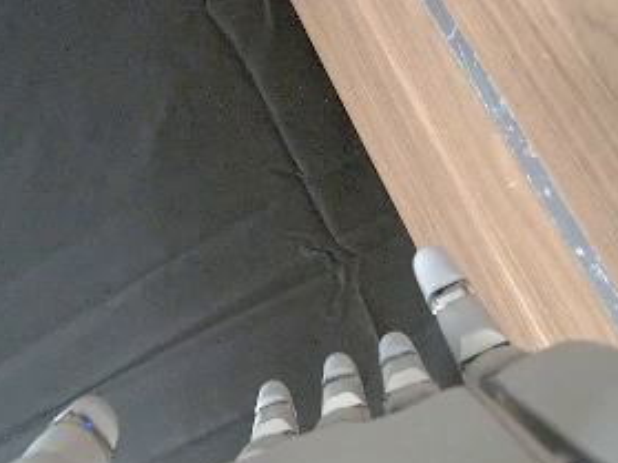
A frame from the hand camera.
The spot at x=193, y=373 farther than the spot at x=581, y=240 by?
A. 0.455 meters
B. 0.259 meters
C. 0.148 meters
=> B.
How much distance separates the camera from the spot at x=21, y=204?
A. 0.647 meters
B. 0.344 meters
C. 0.097 meters
D. 0.183 meters
=> A.
Who's closer to the camera, the spot at x=446, y=173 or the spot at x=404, y=255?
A. the spot at x=446, y=173
B. the spot at x=404, y=255
=> A.
Give me the depth of the spot at x=145, y=145.
A. 1.376 meters
B. 0.667 meters
C. 0.958 meters
=> B.
Camera-to-spot at x=125, y=173 range?
A. 1.935 meters
B. 1.124 meters
C. 0.653 meters
=> C.
Tell me how far it is between the spot at x=21, y=204 and the spot at x=145, y=145.
A. 0.187 meters
B. 0.390 meters
=> A.
